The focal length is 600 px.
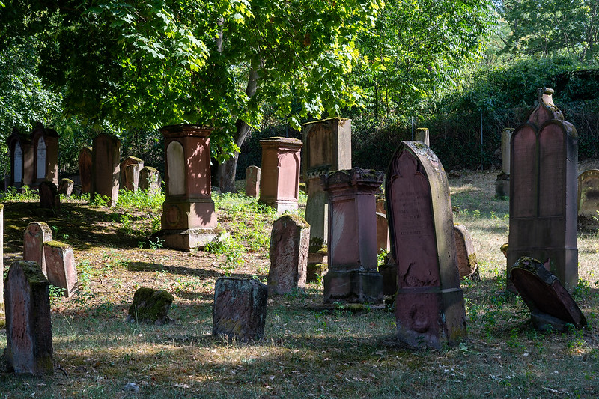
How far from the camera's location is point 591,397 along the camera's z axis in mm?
4438

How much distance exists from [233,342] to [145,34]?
6443 millimetres

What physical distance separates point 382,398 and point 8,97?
2363cm

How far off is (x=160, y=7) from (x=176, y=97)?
4111 millimetres

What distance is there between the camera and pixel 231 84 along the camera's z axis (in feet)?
43.6

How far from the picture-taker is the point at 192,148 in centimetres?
1356

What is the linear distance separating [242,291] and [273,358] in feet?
3.18

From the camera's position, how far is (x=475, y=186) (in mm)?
22891

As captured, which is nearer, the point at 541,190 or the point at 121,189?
the point at 541,190

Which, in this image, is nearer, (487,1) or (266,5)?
(266,5)

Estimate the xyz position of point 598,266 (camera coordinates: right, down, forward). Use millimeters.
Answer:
(5227, 1177, 10547)

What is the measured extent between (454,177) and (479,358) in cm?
2068

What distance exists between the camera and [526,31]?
121ft

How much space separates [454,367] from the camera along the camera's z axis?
518cm

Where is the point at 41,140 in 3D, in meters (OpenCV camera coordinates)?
(-9.28, -2.13, 21.72)

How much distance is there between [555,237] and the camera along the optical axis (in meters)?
8.45

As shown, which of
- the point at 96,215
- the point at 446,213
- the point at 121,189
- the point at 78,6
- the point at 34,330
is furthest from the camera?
the point at 121,189

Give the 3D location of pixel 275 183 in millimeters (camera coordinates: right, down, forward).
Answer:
(-694, -463, 17766)

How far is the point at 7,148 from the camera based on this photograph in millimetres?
31094

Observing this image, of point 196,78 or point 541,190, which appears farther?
point 196,78

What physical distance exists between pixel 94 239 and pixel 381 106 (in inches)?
803

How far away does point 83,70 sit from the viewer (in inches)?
544

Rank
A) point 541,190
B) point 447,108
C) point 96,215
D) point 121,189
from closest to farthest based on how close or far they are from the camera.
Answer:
point 541,190
point 96,215
point 121,189
point 447,108
